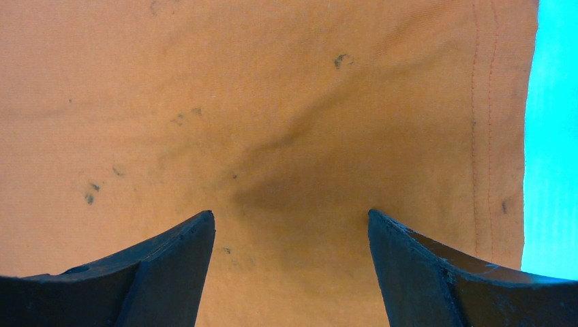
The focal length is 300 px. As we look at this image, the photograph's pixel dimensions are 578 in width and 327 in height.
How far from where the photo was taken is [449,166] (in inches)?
5.38

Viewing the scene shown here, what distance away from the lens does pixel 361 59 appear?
5.18 inches

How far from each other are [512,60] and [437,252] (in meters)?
0.091

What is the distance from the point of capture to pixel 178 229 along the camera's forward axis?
0.112m

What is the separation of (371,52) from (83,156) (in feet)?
0.563

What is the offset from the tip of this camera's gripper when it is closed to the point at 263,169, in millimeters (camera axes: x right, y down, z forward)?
(-14, -25, 7)

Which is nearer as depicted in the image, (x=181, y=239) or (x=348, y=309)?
(x=181, y=239)

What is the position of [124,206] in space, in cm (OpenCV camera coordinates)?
(-10.4, 2.4, 17.9)

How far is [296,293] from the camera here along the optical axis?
17.1 centimetres

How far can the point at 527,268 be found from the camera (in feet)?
0.466

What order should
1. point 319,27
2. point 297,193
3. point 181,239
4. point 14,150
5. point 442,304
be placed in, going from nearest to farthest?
point 442,304 < point 181,239 < point 319,27 < point 297,193 < point 14,150

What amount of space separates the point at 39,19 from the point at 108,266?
0.159 metres

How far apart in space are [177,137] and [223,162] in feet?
0.094

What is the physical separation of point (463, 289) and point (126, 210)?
181 millimetres

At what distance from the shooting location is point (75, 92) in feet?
0.538

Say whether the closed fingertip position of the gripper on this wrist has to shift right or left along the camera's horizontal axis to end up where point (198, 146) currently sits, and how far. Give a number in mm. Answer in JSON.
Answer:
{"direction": "left", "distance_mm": 50}

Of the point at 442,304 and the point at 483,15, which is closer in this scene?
the point at 442,304

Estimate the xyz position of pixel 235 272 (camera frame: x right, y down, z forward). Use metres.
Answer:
(-0.035, 0.062, 0.176)

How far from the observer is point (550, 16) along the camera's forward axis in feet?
0.374

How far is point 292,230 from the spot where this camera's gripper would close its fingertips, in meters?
0.015

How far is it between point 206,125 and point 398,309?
4.76 inches

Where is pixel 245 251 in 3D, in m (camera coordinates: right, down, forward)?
(-0.028, 0.048, 0.171)

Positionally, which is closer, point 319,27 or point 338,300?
point 319,27

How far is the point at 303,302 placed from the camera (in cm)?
17.2

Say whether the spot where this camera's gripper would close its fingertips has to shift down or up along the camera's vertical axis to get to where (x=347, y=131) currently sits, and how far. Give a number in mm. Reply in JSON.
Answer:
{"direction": "up", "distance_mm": 43}

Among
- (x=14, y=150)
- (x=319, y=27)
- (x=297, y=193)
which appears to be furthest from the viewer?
(x=14, y=150)

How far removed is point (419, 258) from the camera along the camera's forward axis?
0.087 m
